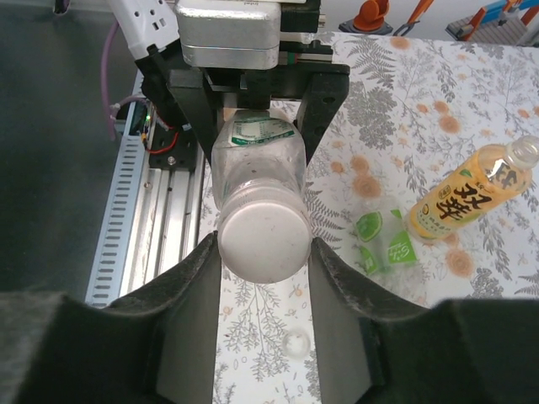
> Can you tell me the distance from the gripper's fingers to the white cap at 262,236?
That's about 0.6 in.
